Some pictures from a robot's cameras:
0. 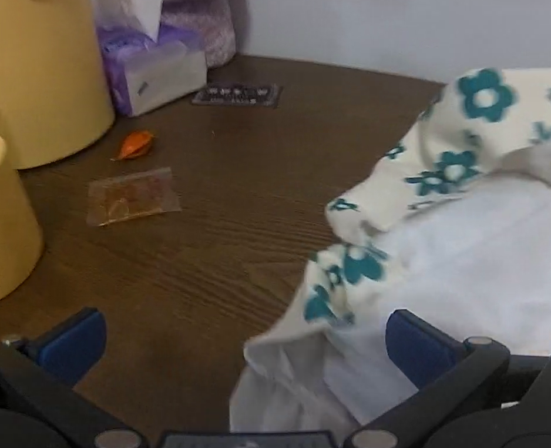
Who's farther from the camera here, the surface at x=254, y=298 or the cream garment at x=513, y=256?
surface at x=254, y=298
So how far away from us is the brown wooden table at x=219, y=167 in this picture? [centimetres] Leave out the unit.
32.7
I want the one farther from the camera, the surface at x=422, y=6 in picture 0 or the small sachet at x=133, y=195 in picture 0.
surface at x=422, y=6 in picture 0
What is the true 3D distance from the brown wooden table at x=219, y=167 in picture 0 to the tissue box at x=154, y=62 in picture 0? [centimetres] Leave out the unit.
15.4
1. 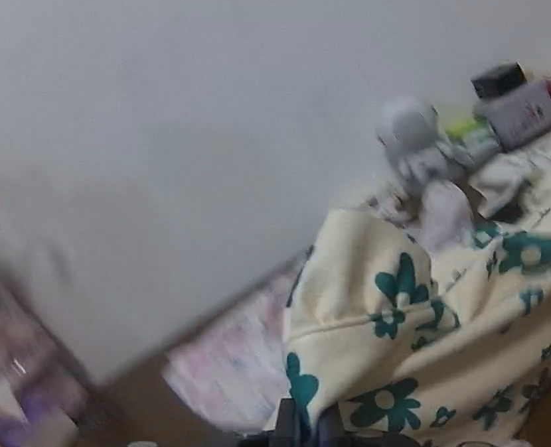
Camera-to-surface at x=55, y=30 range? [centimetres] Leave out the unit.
66.0
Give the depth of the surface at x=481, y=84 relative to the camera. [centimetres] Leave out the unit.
63.7
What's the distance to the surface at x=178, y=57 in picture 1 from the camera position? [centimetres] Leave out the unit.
67.8
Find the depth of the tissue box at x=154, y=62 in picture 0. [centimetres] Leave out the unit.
39.5
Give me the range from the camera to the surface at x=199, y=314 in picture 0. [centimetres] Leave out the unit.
22.0
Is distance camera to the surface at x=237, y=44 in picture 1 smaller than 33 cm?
No.
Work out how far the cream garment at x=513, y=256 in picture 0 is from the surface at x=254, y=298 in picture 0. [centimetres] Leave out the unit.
13.1
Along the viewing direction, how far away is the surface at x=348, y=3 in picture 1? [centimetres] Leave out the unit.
66.2
